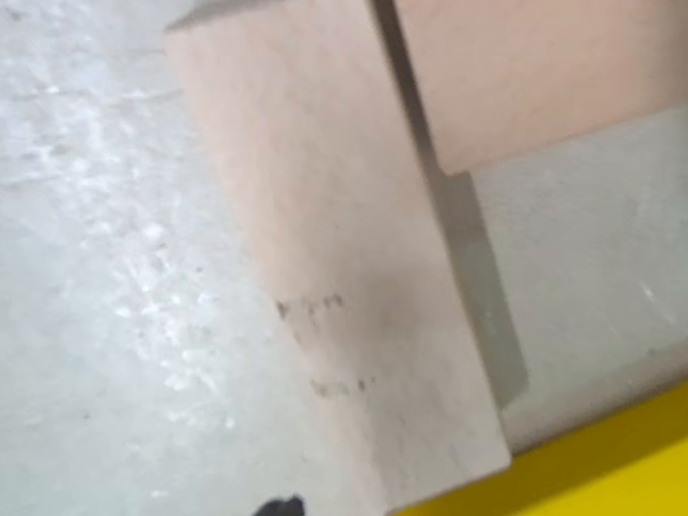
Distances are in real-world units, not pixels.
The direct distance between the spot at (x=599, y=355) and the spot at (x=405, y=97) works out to 0.069 m.
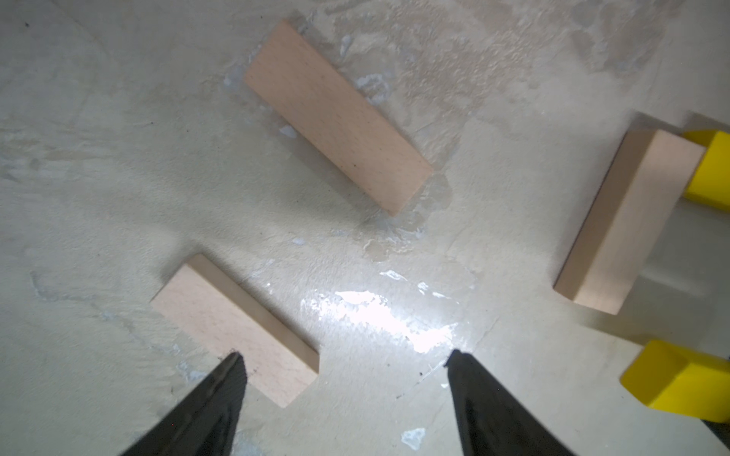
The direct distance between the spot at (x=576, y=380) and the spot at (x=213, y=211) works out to 0.245 m.
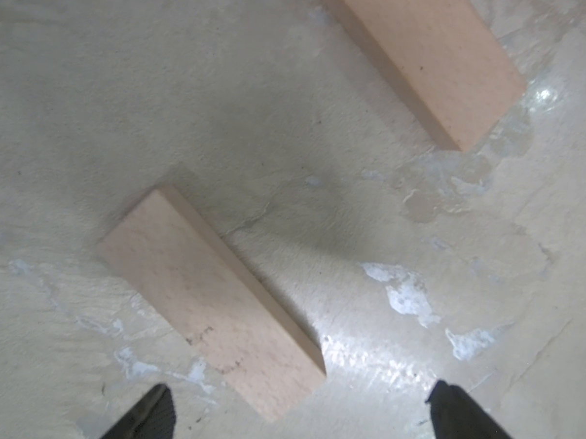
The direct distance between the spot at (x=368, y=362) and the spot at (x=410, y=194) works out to 0.069 m.
